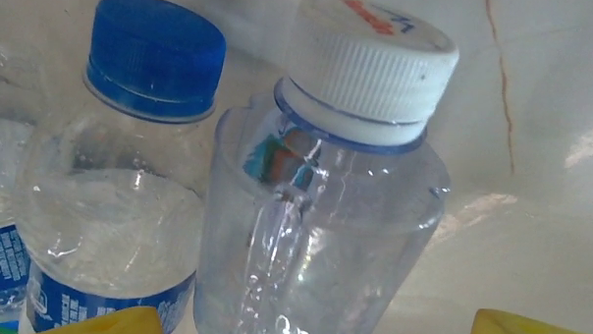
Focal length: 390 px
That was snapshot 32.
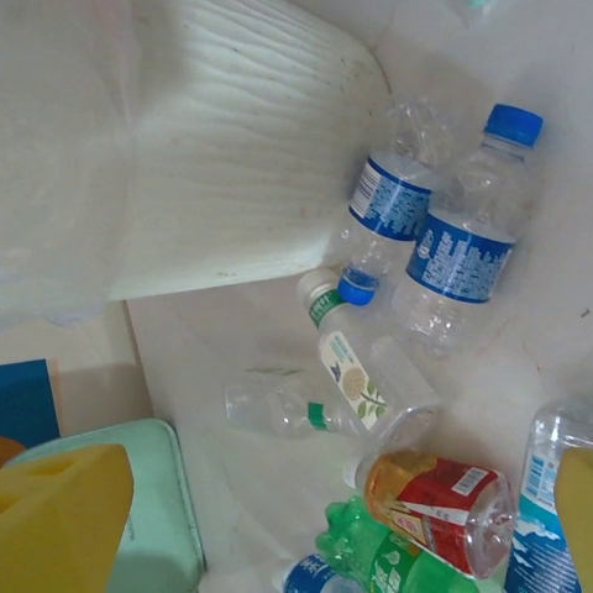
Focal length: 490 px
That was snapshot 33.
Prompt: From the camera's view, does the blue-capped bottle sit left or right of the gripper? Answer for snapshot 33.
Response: Right

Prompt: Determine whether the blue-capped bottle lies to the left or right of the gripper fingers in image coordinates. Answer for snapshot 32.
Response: Left

